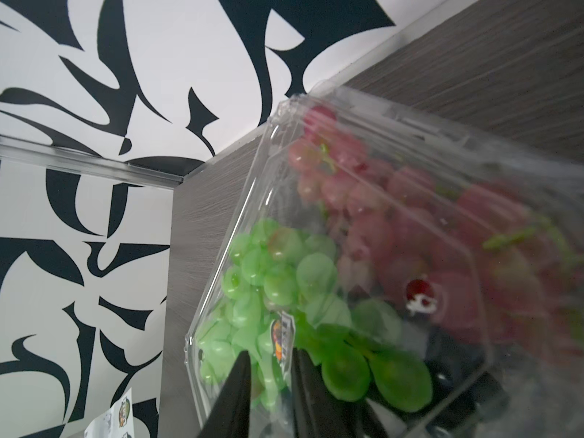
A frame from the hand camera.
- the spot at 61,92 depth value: 28.0 cm.
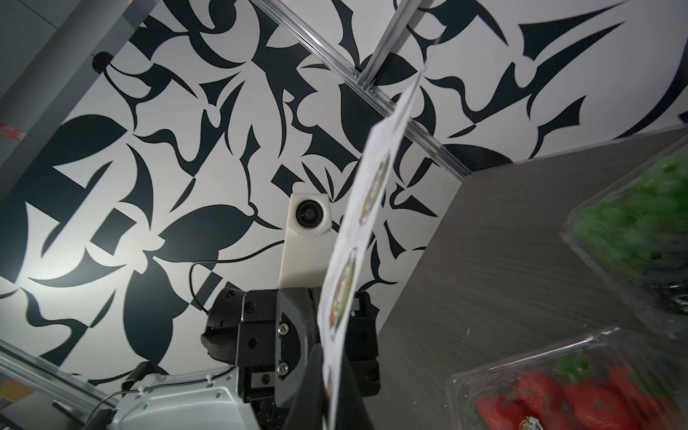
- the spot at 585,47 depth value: 35.0 cm.
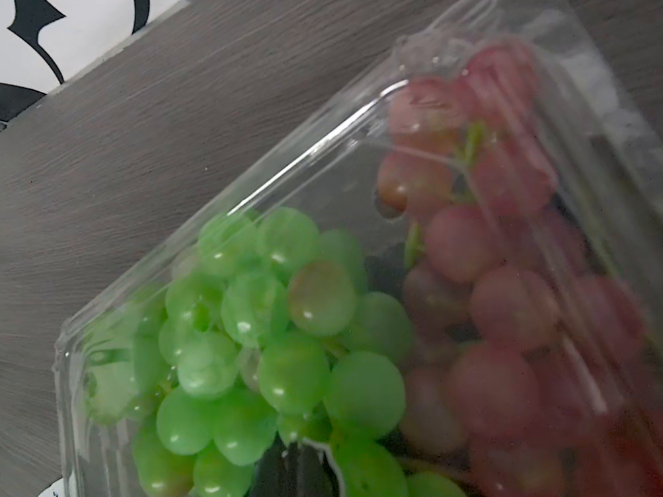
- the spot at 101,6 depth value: 33.7 cm.
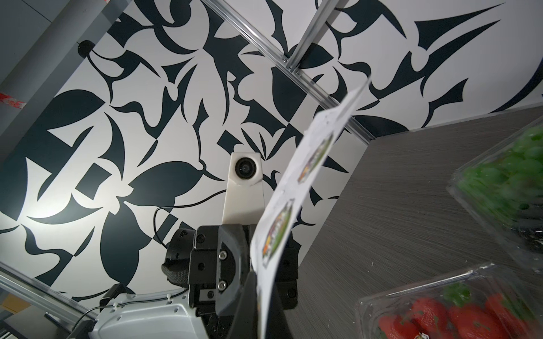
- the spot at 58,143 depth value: 57.2 cm.
